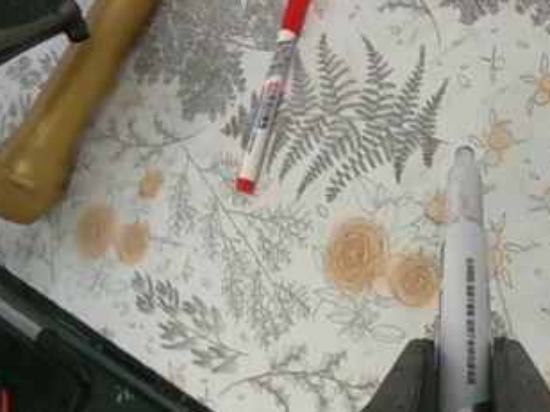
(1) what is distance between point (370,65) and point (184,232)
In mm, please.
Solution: 157
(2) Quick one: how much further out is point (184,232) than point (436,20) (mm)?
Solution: 83
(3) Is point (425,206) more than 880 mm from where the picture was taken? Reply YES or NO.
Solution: NO
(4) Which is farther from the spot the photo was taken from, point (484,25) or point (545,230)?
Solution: point (484,25)
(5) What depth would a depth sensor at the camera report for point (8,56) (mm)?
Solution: 429
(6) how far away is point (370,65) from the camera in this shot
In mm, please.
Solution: 443
